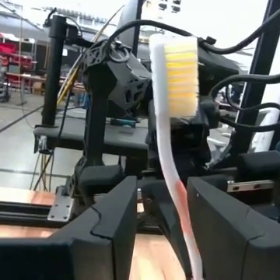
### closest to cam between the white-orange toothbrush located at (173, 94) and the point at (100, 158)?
the white-orange toothbrush located at (173, 94)

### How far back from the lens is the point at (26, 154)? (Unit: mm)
3174 millimeters

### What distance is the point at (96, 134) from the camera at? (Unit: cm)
57.3 centimeters

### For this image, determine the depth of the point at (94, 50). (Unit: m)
0.510 meters

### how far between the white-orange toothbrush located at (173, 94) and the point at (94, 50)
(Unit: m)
0.457 meters

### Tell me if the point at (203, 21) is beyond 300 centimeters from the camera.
yes

